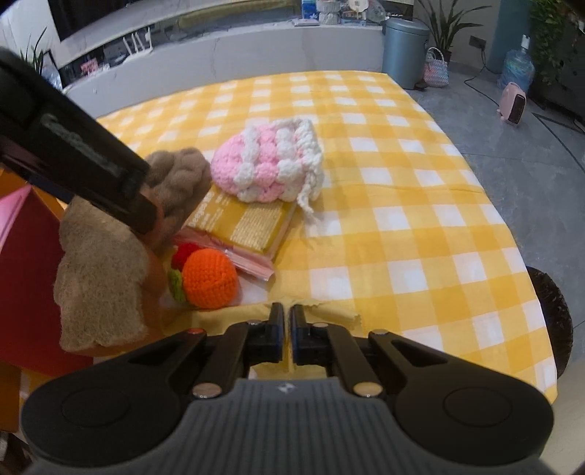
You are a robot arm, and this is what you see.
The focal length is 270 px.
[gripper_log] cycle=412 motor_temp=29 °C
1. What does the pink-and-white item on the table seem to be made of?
Fluffy yarn
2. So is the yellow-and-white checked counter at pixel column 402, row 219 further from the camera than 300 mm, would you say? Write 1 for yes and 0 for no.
0
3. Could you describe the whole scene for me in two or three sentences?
A black gripper reaches over a table with a yellow-and-white checked covering, where a pink-and-white fluffy knitted item, a yellow packet and a round orange object sit close together. A brown fuzzy item and a red box-like object are at the left. Behind the table are a grey floor, a bin, some plants and a pale ledge with assorted items on it.
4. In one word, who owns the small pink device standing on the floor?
Unknown
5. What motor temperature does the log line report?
29 °C
